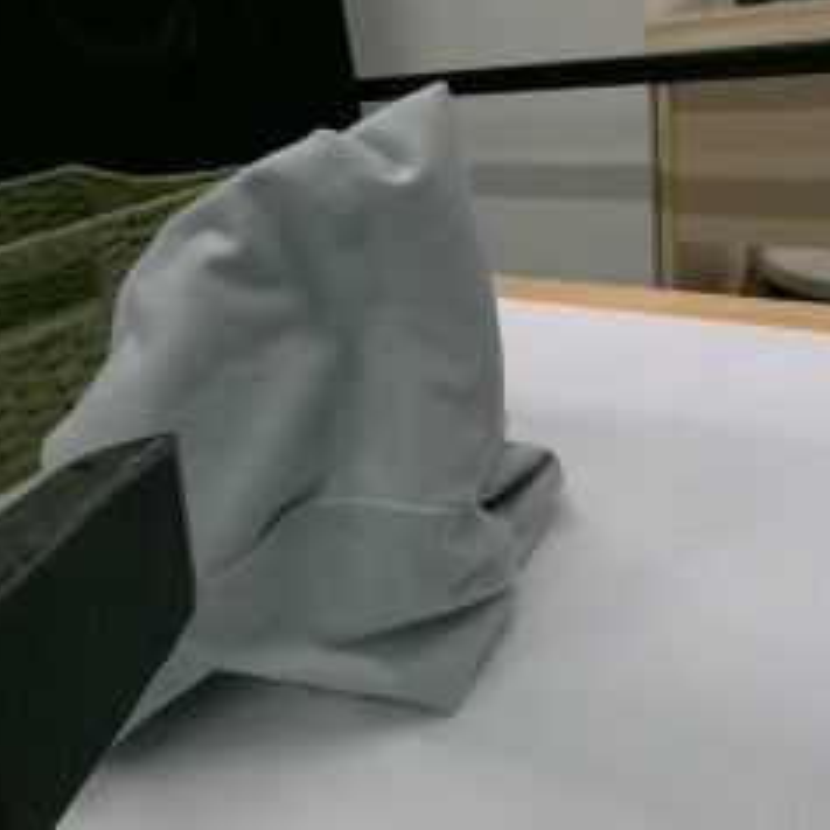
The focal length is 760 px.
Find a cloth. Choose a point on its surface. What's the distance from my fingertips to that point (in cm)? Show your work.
Where the fingertips would meet: pixel (549, 453), depth: about 11.2 cm
Cloth: pixel (306, 341), depth: about 23.5 cm
Ahead = object depth - fingertip depth = 23.5 - 11.2 = 12.3 cm
Right of the fingertips: about -6.5 cm
Down from the fingertips: about -2.7 cm
Straight-line distance = sqrt(ahead^2 + right^2 + down^2) = sqrt(12.3^2 + (-6.5)^2 + (-2.7)^2) = 14.2 cm
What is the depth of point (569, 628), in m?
0.268
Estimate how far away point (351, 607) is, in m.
0.250
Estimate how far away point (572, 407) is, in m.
0.408
